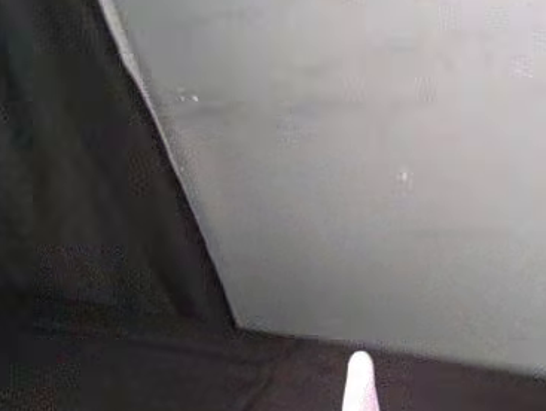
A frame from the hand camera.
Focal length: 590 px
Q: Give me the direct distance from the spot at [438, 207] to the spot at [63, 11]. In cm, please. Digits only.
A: 61.6
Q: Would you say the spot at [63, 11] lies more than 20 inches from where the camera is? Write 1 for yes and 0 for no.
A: 1
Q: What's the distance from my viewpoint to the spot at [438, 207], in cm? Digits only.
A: 77.8
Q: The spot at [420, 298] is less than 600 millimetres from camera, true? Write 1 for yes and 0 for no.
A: 0
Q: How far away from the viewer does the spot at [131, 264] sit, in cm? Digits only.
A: 103.8
